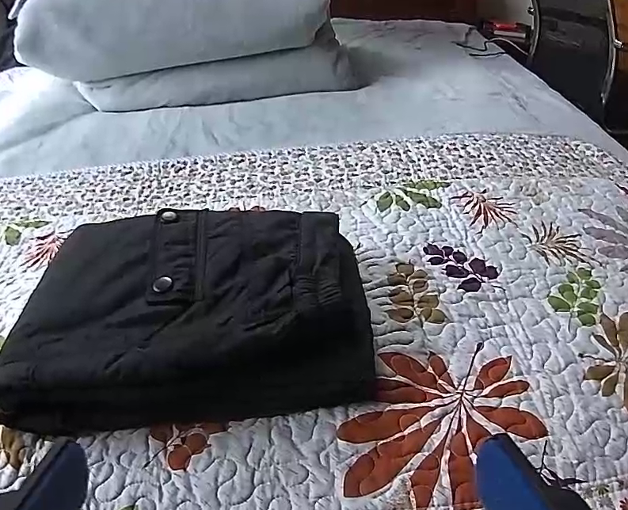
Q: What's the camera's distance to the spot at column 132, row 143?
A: ~35.6 in
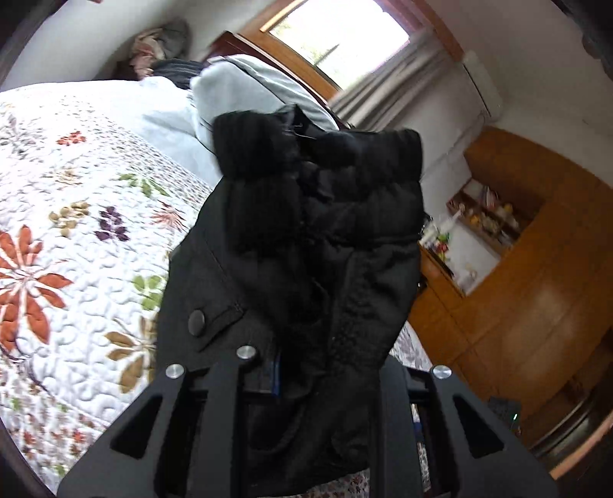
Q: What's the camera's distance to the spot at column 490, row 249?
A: ~77.8 in
